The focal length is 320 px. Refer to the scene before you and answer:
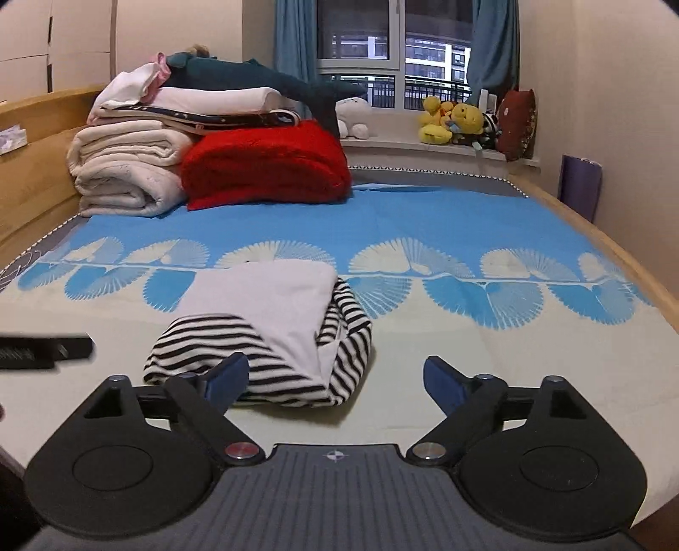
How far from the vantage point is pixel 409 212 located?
0.976 m

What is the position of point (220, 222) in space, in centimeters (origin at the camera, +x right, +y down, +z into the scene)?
(-35.9, -19.4, 92.4)

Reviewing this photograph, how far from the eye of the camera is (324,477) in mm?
50

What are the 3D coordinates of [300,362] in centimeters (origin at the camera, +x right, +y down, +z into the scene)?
(-4.6, 9.5, 38.0)

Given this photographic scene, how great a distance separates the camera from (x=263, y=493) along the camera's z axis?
0.148 feet

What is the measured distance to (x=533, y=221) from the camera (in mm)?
952

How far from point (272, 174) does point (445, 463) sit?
3.393ft

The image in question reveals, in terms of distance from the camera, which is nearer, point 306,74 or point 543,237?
point 543,237

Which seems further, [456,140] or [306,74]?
[306,74]

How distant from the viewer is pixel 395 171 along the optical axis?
4.558ft

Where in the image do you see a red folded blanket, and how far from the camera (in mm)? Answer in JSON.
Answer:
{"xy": [263, 169], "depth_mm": 969}

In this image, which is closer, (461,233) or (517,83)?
(461,233)

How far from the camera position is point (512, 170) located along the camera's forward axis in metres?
1.398

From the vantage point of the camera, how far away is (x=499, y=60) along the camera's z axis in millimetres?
1460

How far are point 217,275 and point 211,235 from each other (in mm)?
377

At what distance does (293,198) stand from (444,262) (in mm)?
571

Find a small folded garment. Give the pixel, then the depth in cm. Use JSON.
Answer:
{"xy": [272, 322], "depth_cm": 41.9}

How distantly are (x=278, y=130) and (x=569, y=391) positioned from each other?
1.107 meters

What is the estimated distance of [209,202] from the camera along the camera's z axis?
103.5 cm
